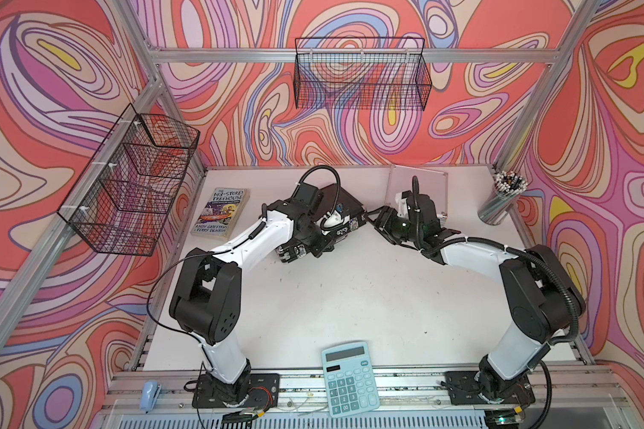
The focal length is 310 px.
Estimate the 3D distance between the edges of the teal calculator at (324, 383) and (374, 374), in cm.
12.1
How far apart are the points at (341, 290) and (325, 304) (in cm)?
6.3
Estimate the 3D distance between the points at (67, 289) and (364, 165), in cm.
95.9
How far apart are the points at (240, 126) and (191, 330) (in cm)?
79.0
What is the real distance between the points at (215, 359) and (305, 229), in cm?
29.2
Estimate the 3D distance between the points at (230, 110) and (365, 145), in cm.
50.1
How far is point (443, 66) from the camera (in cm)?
96.7
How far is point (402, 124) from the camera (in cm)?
112.3
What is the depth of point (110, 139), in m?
0.757
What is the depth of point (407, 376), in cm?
78.2
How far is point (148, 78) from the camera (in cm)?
92.8
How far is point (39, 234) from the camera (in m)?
0.590
